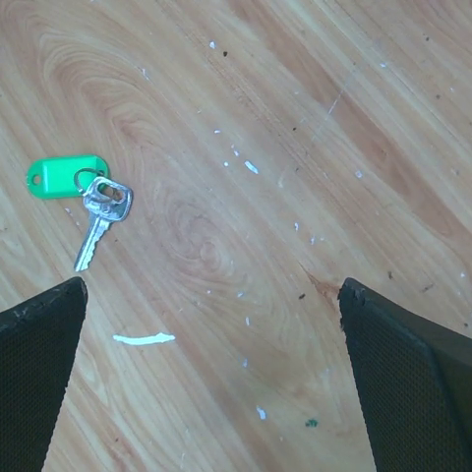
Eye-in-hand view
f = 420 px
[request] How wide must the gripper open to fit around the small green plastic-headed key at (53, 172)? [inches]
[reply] ~1 inch
